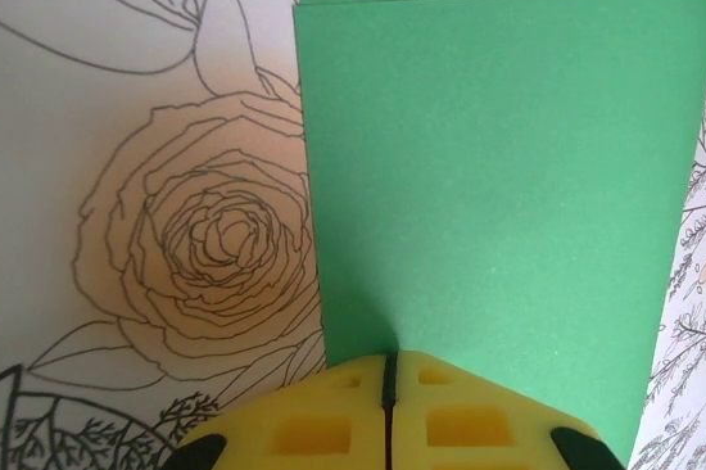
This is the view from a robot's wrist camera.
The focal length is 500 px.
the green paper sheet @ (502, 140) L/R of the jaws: right
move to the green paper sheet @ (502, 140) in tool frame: 0.021 m to the right, 0.040 m up and 0.017 m forward
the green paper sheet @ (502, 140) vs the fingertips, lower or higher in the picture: higher
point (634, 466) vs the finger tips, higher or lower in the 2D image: lower
